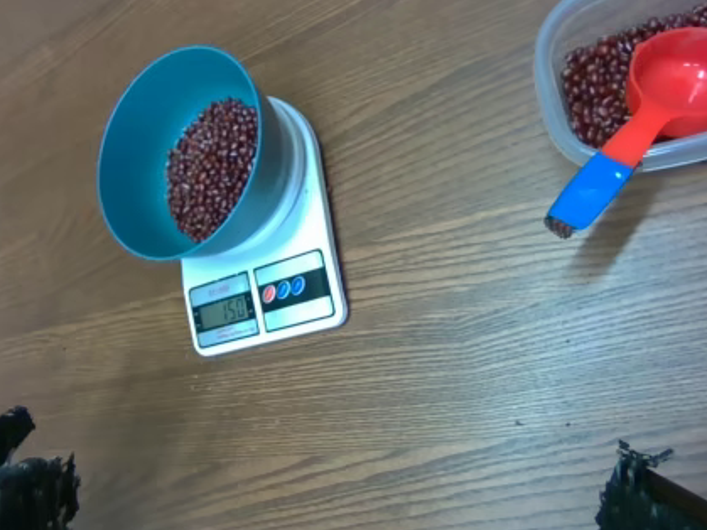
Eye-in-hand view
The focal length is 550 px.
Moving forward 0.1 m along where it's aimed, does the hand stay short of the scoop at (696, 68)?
Yes
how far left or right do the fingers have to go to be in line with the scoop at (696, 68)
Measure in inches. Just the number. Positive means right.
+8.2
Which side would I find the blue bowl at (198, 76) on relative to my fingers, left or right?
left
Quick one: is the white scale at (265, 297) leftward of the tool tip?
Yes
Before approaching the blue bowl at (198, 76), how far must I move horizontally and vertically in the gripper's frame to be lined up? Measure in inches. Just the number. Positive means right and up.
(-4.7, +1.7)
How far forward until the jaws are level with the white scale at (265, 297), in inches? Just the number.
13.5
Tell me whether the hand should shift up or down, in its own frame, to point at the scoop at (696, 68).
up
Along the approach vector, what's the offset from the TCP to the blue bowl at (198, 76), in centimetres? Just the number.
40.7
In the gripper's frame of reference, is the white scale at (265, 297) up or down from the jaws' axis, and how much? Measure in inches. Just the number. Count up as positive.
-5.1
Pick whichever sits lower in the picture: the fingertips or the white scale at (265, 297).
The fingertips
